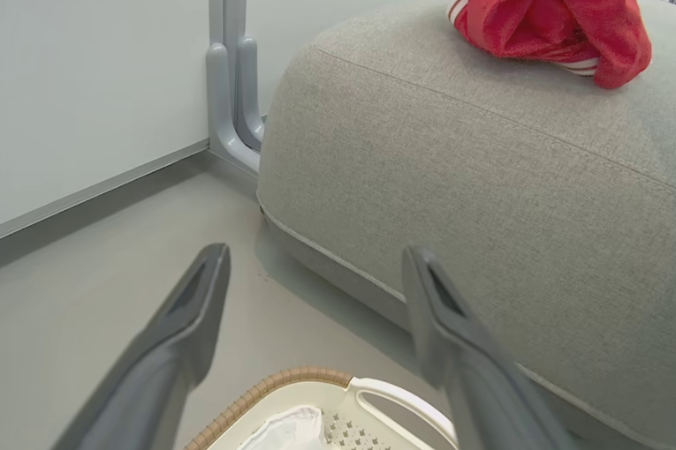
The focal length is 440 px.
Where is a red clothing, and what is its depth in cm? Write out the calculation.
Location: (550, 11)
Endpoints: (450, 10), (639, 10)
Apparent span = 639 - 450 = 189 px
Physical span ≈ 15.2 cm
Depth = focal length × physical span / apparent span = 440 × 15.2 / 189 = 35.4 cm
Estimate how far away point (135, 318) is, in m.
0.498
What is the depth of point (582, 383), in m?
0.364
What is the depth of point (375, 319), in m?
0.553
